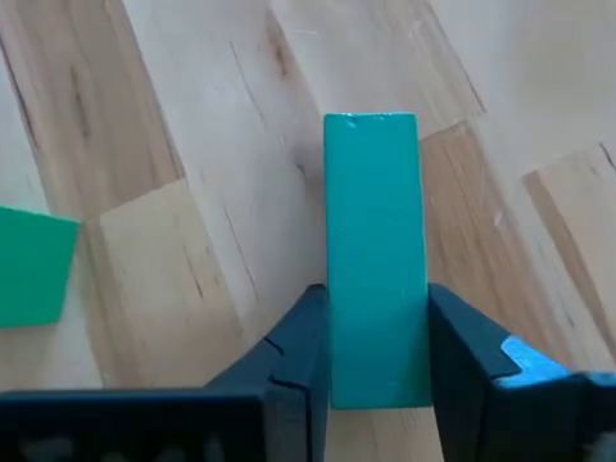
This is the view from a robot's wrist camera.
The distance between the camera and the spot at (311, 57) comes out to 5in.
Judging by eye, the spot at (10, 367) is 5in from the camera.
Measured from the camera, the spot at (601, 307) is 4in away.
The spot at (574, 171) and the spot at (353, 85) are 3in apart.
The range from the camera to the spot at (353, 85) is 5in.
